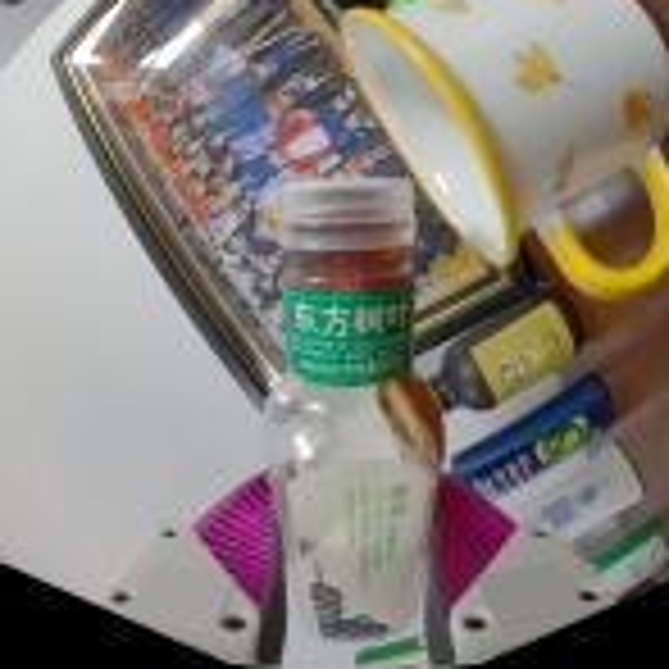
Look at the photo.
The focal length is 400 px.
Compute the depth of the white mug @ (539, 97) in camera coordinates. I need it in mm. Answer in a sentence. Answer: The depth is 72 millimeters.
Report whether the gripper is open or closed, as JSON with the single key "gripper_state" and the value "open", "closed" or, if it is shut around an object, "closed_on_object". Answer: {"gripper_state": "closed_on_object"}
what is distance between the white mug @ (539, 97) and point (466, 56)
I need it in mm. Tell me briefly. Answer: Somewhere around 20 millimeters.
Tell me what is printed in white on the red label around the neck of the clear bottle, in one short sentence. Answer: The label around the bottle's neck is green, not red, and its large white Chinese characters read 东方树叶.
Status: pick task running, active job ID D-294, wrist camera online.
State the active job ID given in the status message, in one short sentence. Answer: The active job ID is D-294.
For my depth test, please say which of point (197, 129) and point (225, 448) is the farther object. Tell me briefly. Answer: Point (225, 448), I'd say.
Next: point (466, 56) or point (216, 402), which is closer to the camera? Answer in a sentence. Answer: Point (466, 56) is the nearer one.
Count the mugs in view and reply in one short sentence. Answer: There is one mug in view.
